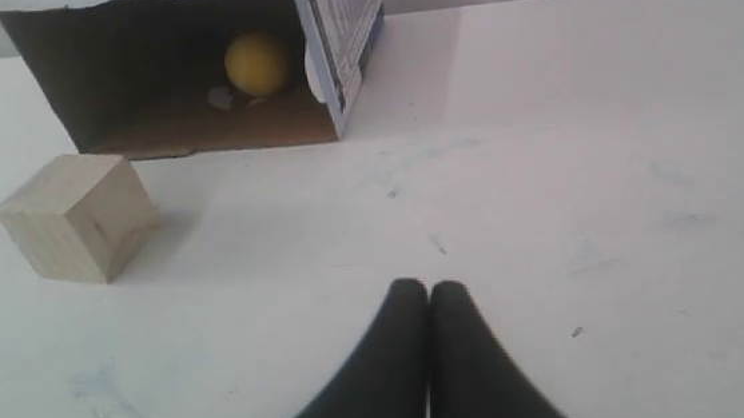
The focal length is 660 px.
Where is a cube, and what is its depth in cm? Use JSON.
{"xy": [78, 215], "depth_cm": 41.9}
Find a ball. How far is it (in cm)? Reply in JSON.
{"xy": [257, 63], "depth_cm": 60.1}
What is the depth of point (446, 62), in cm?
62.5
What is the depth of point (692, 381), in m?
0.324
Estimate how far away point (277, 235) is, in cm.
46.0
